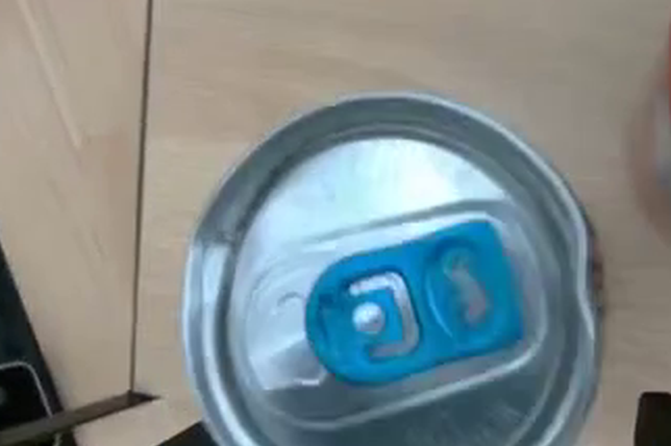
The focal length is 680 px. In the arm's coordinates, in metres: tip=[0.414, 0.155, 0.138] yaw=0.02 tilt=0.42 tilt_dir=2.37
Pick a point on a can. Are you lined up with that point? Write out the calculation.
Can: pixel (390, 319)
Where the gripper would land: (462, 416)
Error right in the picture ≈ -0.004 m
Error up in the picture ≈ 0.018 m
Picture right, in the arm's axes = (cos(yaw), sin(yaw)) = (cos(0.02), sin(0.02)) = (1.000, 0.020)
Picture up, in the arm's axes = (-sin(yaw), cos(yaw)) = (-0.020, 1.000)
Move = error right × picture right + error up × picture up = -0.004 × (1.000, 0.020) + 0.018 × (-0.020, 1.000) = (-0.004, 0.018) m
Goal = tip + move = (0.414, 0.155) + (-0.004, 0.018) = (0.410, 0.173) m
Distance to move = √((-0.004)² + 0.018²) = 0.018 m
Lined up (within 0.02 m)? 0.018 < 0.02, so yes
